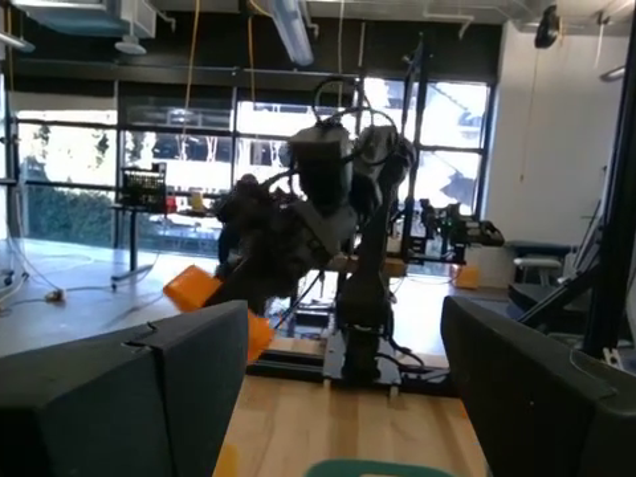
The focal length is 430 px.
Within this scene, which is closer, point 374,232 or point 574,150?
point 374,232

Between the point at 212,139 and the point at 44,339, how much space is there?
2373mm

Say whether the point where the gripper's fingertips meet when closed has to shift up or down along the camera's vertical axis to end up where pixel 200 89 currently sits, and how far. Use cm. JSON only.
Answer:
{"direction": "up", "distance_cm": 151.3}

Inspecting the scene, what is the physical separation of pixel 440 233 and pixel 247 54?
10.010 ft

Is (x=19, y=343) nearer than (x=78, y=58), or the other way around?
(x=19, y=343)

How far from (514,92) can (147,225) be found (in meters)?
3.854

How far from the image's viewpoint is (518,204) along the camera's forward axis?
422.2cm

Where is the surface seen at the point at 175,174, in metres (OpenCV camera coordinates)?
(-1.437, -0.646, 4.272)

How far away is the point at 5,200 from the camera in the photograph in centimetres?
399.2

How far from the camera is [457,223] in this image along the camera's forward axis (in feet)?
6.733

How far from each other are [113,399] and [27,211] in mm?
5366

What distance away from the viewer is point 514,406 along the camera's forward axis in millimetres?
75

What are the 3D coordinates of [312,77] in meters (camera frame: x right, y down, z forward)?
(-0.063, -1.571, 4.192)

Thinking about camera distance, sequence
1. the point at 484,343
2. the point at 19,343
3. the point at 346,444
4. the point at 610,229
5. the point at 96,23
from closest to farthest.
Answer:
1. the point at 484,343
2. the point at 346,444
3. the point at 610,229
4. the point at 19,343
5. the point at 96,23

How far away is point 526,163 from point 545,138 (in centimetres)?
28.4

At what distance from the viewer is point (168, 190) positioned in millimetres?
3872

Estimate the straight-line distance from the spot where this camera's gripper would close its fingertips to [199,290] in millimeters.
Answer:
270

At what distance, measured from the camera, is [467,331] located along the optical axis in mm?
91

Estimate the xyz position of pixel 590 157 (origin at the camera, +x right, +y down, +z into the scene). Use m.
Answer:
(2.580, -0.773, 4.121)

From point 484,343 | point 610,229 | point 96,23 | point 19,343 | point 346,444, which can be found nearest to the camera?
point 484,343

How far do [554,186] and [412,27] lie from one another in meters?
2.040

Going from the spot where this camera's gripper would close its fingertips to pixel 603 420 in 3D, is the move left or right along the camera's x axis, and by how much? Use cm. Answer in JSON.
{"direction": "right", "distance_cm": 3.0}

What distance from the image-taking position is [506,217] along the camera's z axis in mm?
4249

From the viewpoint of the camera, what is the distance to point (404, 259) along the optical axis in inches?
84.61

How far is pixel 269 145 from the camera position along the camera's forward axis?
4229 millimetres

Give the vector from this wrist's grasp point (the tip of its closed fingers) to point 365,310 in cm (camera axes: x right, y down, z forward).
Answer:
(6.8, 9.6, 58.1)

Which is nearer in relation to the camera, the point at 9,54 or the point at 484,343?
the point at 484,343
